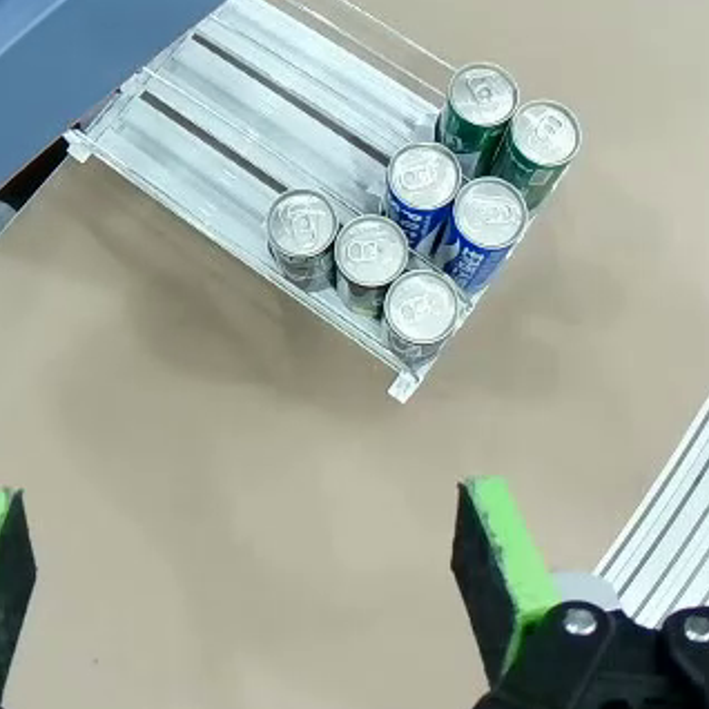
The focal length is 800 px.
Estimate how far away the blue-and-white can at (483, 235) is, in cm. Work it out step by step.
Physical size: about 4.5 cm
Edge pixels: (450, 219), (508, 248)
Size in the image = sqrt((508 - 450)^2 + (248 - 219)^2) = 65 px
Distance = focal length * physical size / size in the image = 800 * 4.5 / 65 = 55.4 cm
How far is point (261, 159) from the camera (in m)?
0.710
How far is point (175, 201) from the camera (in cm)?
70.8
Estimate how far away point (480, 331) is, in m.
0.651
